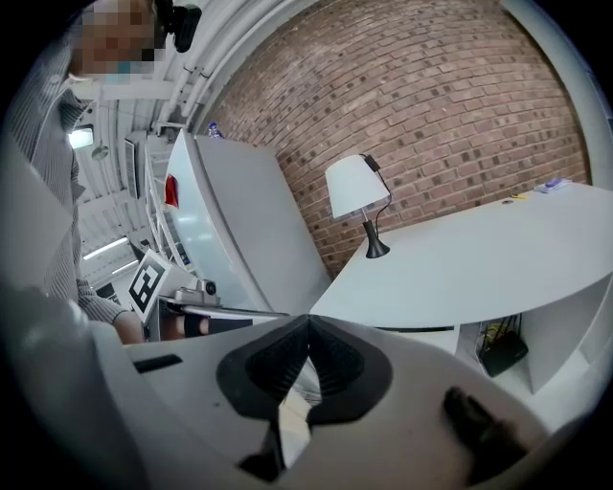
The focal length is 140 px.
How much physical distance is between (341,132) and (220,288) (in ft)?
3.33

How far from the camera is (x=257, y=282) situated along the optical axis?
0.52m

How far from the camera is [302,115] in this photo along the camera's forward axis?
73.1 cm

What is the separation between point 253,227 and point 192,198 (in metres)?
0.27

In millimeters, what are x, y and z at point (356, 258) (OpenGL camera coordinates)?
(202, -67, -596)

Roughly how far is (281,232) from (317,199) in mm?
344

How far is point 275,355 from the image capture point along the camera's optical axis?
62mm

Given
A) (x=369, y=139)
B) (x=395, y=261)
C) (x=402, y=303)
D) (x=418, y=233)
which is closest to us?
(x=402, y=303)

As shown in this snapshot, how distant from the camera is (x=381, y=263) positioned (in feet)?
1.53

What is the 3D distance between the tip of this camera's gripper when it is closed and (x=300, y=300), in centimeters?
62.0

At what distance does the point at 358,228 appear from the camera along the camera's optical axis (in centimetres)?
83.7

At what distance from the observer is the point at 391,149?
60.0 cm

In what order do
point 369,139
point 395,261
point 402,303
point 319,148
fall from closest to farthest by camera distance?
1. point 402,303
2. point 395,261
3. point 369,139
4. point 319,148

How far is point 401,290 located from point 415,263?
0.12 m

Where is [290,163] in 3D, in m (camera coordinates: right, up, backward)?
(-0.123, 0.533, -0.890)

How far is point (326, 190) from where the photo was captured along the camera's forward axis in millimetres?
850

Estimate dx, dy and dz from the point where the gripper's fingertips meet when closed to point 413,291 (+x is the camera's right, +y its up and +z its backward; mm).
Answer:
(244, -57, -174)

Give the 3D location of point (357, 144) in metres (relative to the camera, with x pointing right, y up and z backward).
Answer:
(0.259, 0.526, -0.668)

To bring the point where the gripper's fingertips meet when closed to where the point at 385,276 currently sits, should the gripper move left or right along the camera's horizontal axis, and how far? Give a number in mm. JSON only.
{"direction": "right", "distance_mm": 229}

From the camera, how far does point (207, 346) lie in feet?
0.15

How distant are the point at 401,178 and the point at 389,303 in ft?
2.12

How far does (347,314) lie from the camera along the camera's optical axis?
1.039 feet

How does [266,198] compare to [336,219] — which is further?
[336,219]

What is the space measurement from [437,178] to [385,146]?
30.4cm

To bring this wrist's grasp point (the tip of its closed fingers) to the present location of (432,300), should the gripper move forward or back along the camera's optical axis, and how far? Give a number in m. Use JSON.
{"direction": "forward", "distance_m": 0.121}

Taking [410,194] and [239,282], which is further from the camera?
[410,194]
